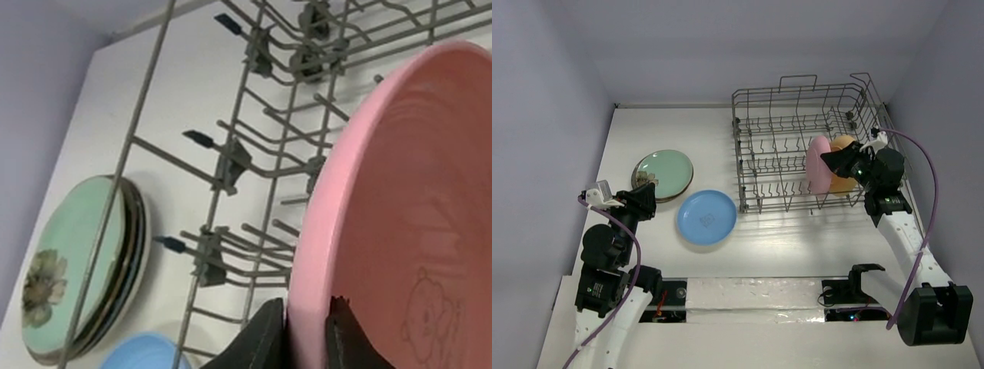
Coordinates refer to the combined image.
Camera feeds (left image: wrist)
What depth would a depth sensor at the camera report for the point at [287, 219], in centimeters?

48.1 cm.

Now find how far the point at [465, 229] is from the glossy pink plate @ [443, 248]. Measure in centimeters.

1.6 cm.

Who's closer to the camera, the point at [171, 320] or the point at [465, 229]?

The point at [465, 229].

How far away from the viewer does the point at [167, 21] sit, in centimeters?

44.3 cm.

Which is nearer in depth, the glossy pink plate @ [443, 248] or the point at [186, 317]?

The glossy pink plate @ [443, 248].

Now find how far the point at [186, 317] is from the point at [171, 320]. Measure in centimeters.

13.9 cm.

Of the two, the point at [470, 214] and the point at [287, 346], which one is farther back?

The point at [470, 214].

